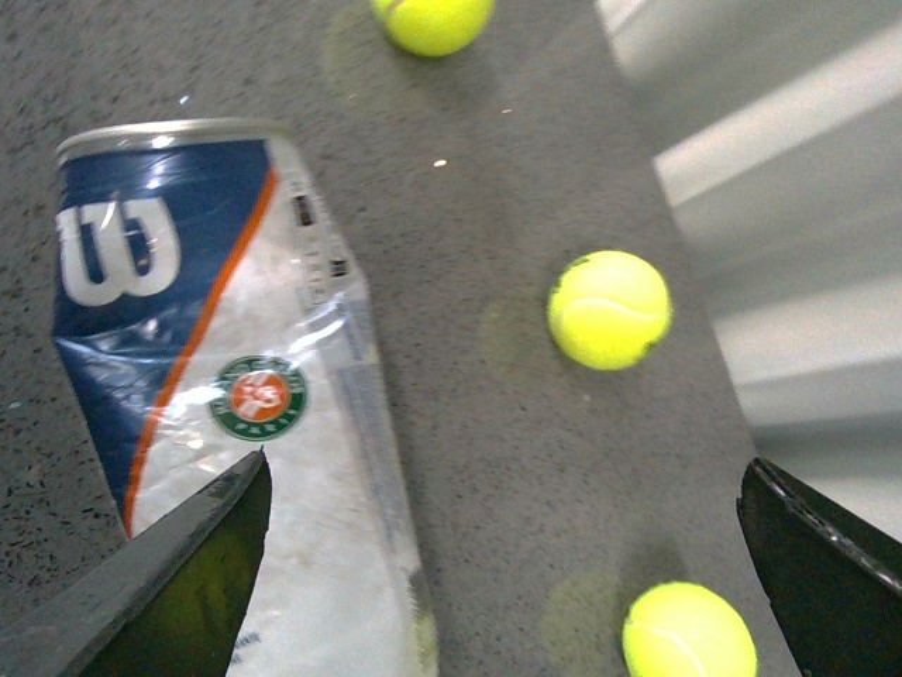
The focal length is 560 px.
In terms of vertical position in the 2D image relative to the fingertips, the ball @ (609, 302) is further up.
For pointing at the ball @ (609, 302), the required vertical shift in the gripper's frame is down.
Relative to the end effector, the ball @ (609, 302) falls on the right.
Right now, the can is 0.11 m from the gripper tips.
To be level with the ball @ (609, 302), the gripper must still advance 0.20 m.
